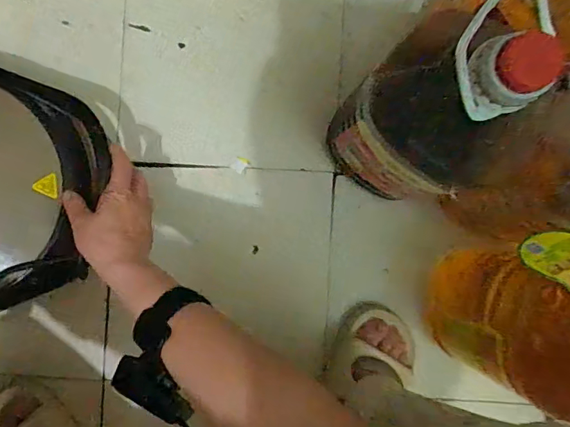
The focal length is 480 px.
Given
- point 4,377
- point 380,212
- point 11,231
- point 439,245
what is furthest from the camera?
point 380,212

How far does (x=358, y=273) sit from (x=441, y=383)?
9.70 inches

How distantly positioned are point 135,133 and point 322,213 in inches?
11.05

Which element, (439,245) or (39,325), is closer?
(39,325)

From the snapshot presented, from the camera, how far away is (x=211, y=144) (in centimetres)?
65.9

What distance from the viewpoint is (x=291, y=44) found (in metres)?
0.69

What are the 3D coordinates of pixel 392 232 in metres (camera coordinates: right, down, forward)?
(0.183, 0.032, 0.866)

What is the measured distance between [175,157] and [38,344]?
1.058 ft

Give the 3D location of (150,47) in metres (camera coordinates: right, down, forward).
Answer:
(-0.189, -0.232, 0.655)

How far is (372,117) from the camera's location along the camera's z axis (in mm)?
480

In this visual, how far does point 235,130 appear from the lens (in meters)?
0.67

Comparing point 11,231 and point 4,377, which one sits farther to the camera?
point 4,377

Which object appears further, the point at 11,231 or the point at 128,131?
the point at 128,131

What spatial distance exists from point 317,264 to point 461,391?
0.829 ft

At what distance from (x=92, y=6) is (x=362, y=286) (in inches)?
24.94

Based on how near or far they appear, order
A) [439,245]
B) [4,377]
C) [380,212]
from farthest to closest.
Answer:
1. [380,212]
2. [439,245]
3. [4,377]

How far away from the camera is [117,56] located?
0.65 metres

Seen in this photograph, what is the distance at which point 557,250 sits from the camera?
1.545 ft

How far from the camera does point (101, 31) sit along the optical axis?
2.129 ft

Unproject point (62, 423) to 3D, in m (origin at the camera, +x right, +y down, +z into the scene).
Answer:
(-0.303, 0.286, 0.623)

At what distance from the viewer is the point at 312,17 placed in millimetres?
683

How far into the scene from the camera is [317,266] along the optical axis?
0.68 m

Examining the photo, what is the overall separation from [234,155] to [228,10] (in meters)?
0.20
